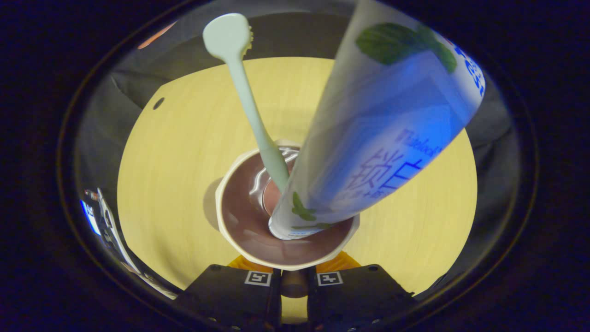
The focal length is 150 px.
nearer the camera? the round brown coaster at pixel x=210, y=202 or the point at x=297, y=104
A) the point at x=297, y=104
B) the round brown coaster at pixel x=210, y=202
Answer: B
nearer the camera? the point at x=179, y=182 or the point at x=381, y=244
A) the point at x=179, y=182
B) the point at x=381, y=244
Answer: B
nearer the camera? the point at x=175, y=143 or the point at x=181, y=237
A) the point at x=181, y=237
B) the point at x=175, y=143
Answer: A
